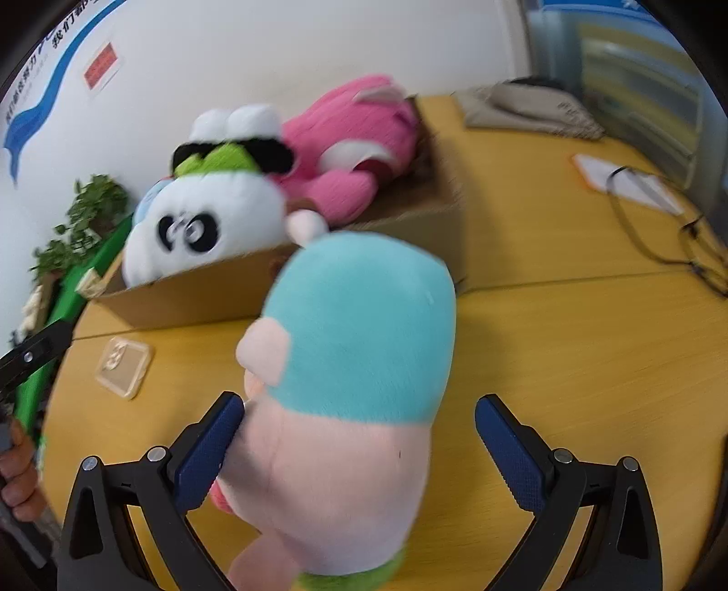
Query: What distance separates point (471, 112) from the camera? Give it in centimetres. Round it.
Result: 42 centimetres.
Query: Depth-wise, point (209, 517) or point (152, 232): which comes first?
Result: Point (209, 517).
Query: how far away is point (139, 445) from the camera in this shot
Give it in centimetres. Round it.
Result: 21 centimetres.
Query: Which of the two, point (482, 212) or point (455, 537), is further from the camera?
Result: Point (482, 212).
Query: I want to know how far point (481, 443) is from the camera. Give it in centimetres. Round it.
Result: 16 centimetres.
